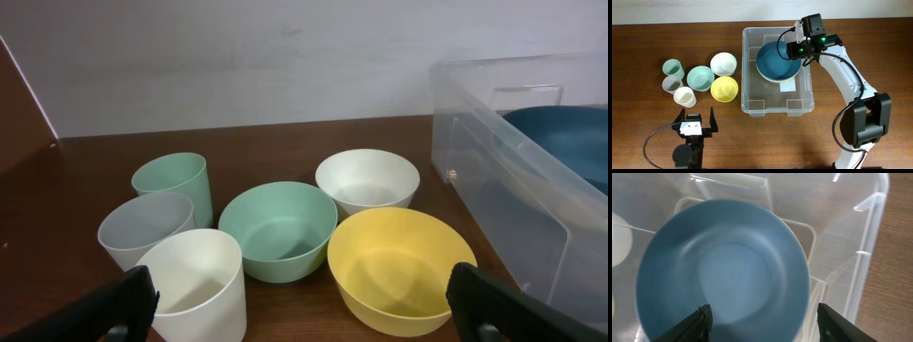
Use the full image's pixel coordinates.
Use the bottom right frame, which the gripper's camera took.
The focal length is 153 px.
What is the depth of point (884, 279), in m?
0.22
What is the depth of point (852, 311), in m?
0.22
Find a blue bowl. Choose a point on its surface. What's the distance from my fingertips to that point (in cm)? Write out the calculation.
Where the fingertips would meet: at (760, 312), depth ≈ 9.5 cm
Blue bowl: at (722, 271), depth ≈ 22.0 cm
Ahead = object depth - fingertip depth = 22.0 - 9.5 = 12.5 cm
Right of the fingertips ≈ -5.5 cm
Down from the fingertips ≈ -1.4 cm
Straight-line distance = √(ahead² + right² + down²) = √(12.5² + (-5.5)² + (-1.4)²) = 13.7 cm
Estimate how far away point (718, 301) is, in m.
0.21
